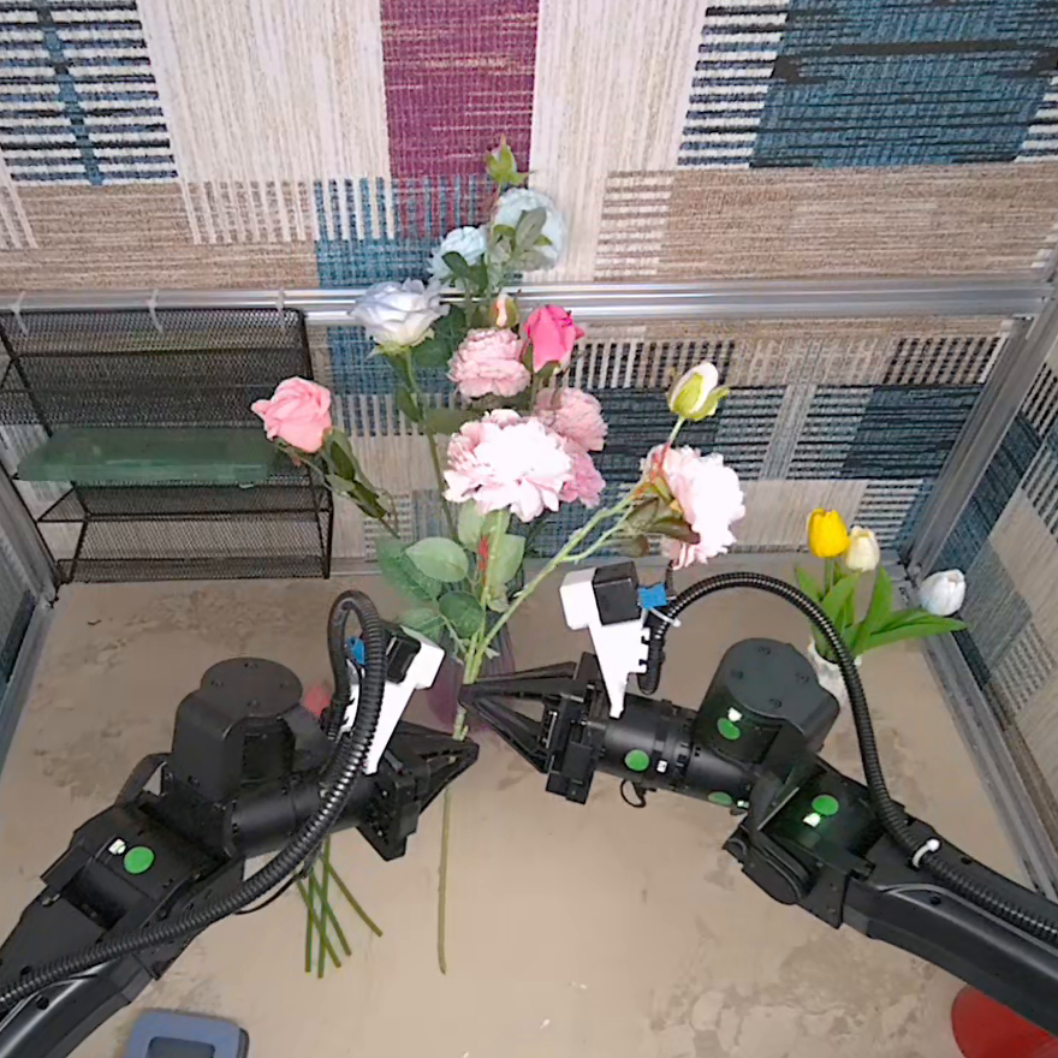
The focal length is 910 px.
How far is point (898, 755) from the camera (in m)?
1.04
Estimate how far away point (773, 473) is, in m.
1.18
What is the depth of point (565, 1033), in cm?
84.9
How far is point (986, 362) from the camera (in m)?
1.05
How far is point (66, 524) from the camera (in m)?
1.21
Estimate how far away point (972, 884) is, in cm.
50.2
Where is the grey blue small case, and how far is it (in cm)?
(191, 1051), 82.2 cm
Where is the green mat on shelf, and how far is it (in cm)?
(88, 453), 99.5 cm
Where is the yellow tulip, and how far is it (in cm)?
(827, 536), 83.3 cm
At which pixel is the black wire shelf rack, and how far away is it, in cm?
(141, 435), 108.9 cm
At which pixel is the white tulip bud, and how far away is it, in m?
(944, 590), 0.783 m
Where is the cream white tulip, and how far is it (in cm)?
(862, 551), 82.8 cm
